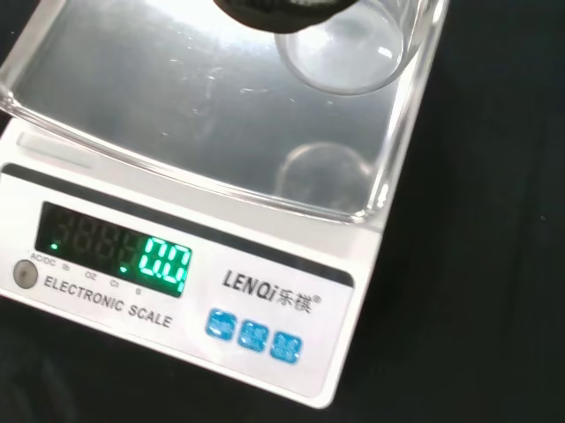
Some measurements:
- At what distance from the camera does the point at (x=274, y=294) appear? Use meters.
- approximately 0.252 m
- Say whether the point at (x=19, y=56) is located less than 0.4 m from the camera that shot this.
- yes
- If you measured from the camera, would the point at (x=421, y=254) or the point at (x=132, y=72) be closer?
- the point at (x=132, y=72)
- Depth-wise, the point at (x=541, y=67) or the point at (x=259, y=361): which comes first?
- the point at (x=259, y=361)
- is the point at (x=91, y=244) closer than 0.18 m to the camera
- no
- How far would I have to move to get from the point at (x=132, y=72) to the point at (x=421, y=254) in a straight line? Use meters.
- approximately 0.179 m
